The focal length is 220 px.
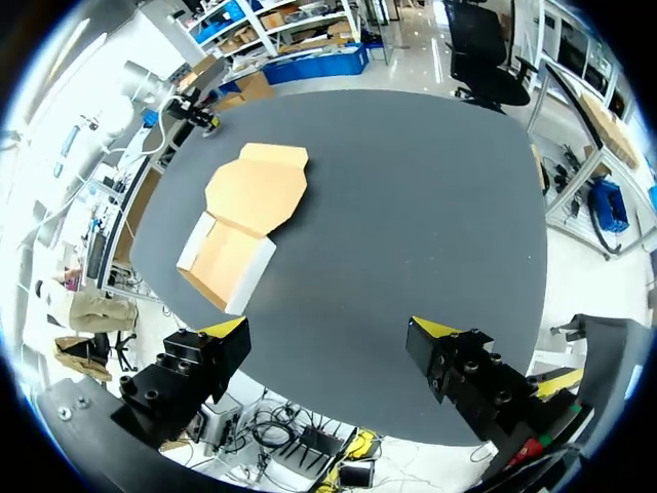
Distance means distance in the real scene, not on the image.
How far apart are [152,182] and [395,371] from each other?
1822mm

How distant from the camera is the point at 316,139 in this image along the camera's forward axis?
1.438ft

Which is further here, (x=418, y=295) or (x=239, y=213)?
(x=239, y=213)

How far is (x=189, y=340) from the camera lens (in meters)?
0.066

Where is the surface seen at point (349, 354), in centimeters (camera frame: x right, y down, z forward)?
(2.6, 15.2, 27.8)

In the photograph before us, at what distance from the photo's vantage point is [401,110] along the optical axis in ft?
1.325

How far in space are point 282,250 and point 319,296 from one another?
0.105m

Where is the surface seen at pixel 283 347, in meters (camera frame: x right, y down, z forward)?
(-0.074, 0.157, 0.307)

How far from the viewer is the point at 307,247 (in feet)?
1.158

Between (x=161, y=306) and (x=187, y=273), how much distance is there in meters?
1.680

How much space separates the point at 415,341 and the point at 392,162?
1.118ft

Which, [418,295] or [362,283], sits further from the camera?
[362,283]

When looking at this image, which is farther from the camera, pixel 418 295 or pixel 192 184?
pixel 192 184

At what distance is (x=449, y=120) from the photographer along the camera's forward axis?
36.1 centimetres

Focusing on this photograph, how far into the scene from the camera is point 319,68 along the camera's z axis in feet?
5.725

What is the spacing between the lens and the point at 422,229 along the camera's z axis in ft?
1.012

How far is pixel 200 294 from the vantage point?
1.281ft

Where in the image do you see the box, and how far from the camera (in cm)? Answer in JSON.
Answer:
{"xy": [227, 257], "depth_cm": 39.4}
